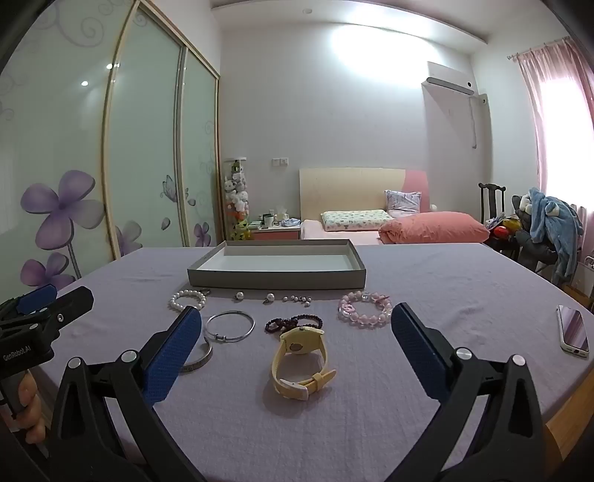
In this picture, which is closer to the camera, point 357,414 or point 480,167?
point 357,414

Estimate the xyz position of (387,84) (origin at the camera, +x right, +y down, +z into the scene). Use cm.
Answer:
(106.0, -183.7, 207.2)

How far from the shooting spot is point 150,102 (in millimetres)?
1078

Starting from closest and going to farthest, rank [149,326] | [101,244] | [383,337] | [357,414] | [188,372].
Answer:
1. [357,414]
2. [188,372]
3. [383,337]
4. [149,326]
5. [101,244]

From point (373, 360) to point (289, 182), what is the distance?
2335 mm

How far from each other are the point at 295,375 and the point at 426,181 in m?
2.680

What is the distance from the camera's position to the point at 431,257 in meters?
0.497

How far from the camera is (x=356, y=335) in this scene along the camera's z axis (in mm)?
259

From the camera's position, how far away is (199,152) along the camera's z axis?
1.895 meters

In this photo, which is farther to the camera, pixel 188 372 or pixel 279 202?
pixel 279 202

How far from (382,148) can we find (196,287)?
246.7cm

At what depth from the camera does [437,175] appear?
2303 mm

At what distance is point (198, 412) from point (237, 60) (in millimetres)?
3080

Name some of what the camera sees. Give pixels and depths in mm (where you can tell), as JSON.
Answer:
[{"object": "shallow grey box", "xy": [277, 278], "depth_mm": 382}, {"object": "yellow watch", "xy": [303, 358], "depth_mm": 228}, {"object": "pink bead bracelet", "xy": [366, 308]}, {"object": "phone", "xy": [574, 330]}, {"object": "dark bead bracelet", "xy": [293, 322]}]

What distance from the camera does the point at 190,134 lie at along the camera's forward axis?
1.686 metres

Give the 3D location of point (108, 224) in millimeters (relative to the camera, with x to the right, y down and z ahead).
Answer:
(-894, -79, 815)

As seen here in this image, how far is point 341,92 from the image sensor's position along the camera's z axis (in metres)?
2.140

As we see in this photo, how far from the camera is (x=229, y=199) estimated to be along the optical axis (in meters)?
2.287
